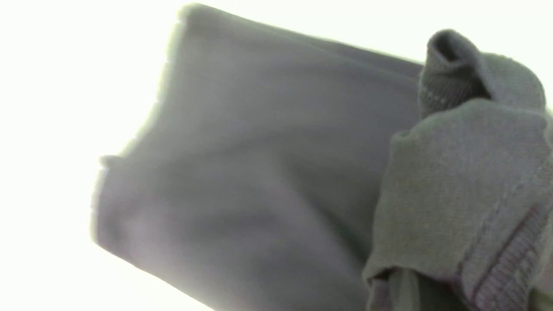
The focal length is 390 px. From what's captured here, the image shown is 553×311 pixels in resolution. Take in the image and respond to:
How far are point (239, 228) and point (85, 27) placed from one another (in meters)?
0.300

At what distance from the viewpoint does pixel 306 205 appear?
0.324m

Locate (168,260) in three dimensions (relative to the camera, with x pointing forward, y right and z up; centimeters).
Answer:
(35.1, -10.3, -8.7)

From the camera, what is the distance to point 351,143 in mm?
323

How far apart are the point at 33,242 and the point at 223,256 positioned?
8.80 inches

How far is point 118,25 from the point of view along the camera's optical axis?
1.423 feet

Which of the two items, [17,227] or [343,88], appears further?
[17,227]

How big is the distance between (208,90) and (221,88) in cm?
1.5

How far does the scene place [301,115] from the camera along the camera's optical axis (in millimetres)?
344

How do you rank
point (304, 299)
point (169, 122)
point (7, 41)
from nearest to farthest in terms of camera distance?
point (304, 299) < point (169, 122) < point (7, 41)

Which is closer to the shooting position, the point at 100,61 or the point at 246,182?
the point at 246,182

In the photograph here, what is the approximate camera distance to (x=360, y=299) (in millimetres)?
299

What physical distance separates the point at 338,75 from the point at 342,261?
0.158m

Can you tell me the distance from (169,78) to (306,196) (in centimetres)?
19.3

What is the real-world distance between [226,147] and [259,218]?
74mm

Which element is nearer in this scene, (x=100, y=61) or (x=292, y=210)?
(x=292, y=210)

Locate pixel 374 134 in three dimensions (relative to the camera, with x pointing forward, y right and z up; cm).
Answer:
(32.1, 7.4, 2.3)

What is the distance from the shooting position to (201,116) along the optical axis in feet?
1.240

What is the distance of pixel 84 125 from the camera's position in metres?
0.422

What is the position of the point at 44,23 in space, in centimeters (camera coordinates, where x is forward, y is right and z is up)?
(46.0, -28.1, 16.3)

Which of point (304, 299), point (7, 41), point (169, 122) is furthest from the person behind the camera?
point (7, 41)

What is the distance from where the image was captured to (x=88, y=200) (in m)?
0.401

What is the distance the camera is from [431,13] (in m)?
0.337
